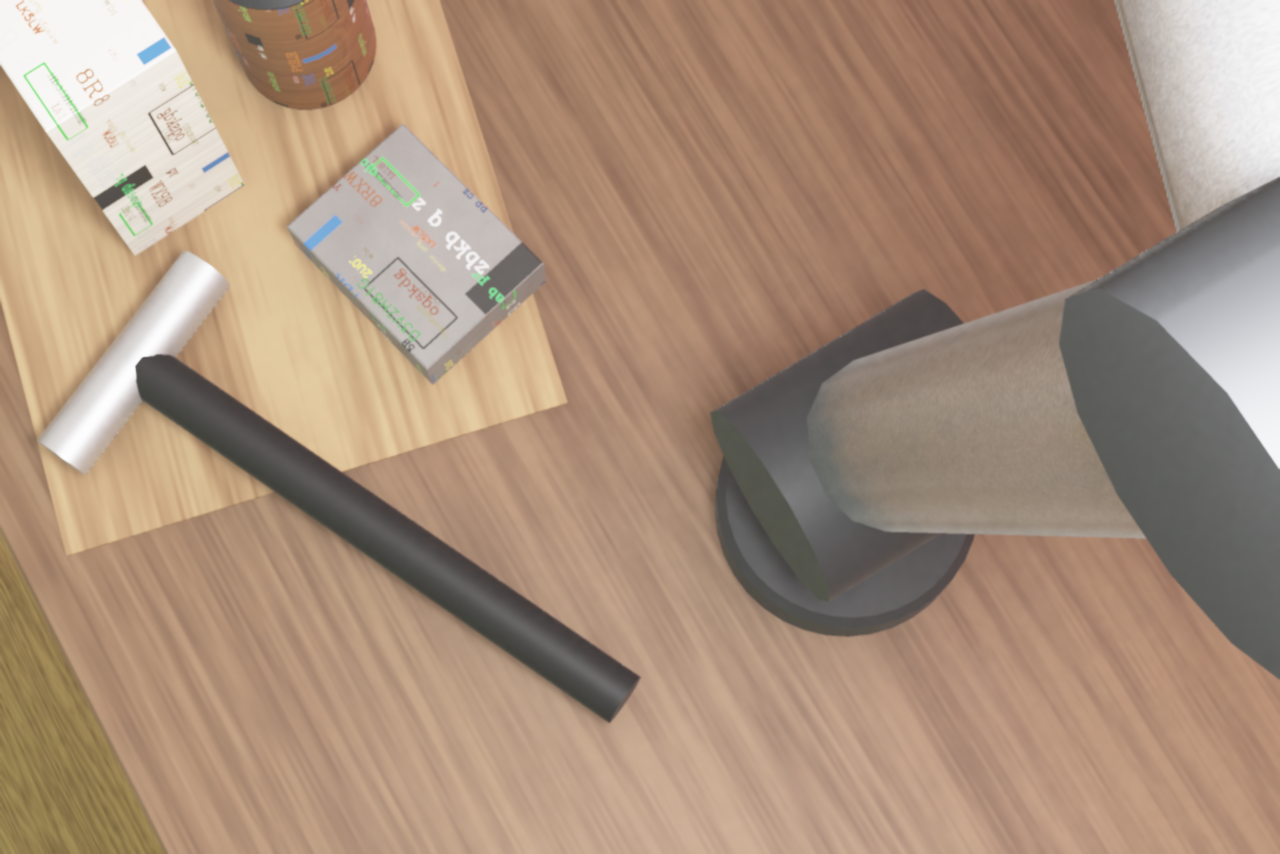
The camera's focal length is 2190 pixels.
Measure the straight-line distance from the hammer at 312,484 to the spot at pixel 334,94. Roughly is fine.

19 centimetres

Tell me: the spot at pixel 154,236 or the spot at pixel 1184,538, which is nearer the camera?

the spot at pixel 1184,538

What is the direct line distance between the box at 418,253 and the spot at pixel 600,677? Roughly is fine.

21 centimetres

